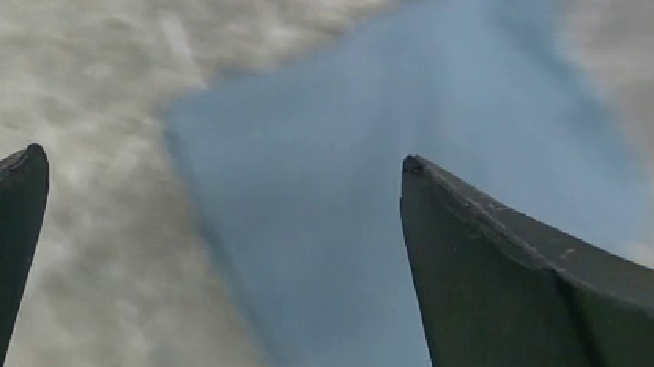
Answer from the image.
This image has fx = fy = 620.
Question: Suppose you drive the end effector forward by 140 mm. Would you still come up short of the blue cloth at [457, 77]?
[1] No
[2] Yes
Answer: [2]

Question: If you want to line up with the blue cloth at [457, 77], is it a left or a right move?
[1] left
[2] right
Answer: [2]

